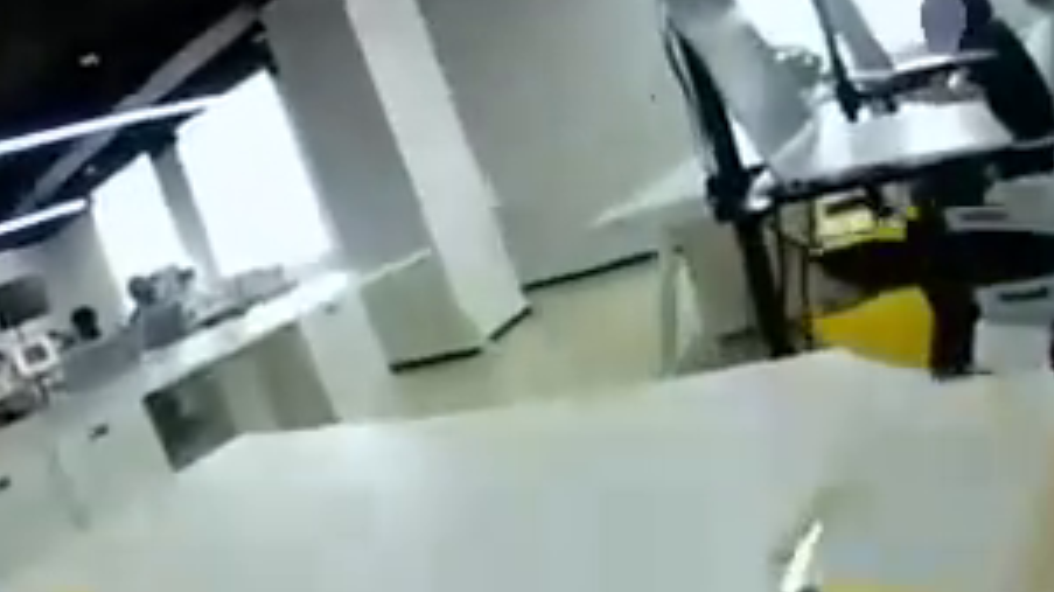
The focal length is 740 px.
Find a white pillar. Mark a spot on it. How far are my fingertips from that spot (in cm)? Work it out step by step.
Where the fingertips would meet: at (493, 547), depth ≈ 12.4 cm
White pillar: at (404, 194), depth ≈ 463.1 cm
Ahead = object depth − fingertip depth = 463.1 − 12.4 = 450.7 cm
Right of the fingertips ≈ -65.5 cm
Down from the fingertips ≈ -48.3 cm
Total distance = √(ahead² + right² + down²) = √(450.7² + (-65.5)² + (-48.3)²) = 458.0 cm
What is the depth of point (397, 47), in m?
4.807
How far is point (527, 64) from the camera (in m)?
5.058
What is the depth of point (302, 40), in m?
4.700
